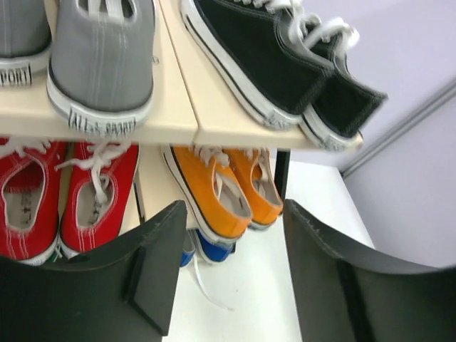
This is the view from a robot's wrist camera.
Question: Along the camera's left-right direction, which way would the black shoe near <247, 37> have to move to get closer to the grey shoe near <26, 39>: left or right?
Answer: left

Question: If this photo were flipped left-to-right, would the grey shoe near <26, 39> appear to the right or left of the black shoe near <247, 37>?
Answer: right

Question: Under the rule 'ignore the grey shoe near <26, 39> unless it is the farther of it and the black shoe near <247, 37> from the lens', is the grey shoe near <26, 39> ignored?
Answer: yes

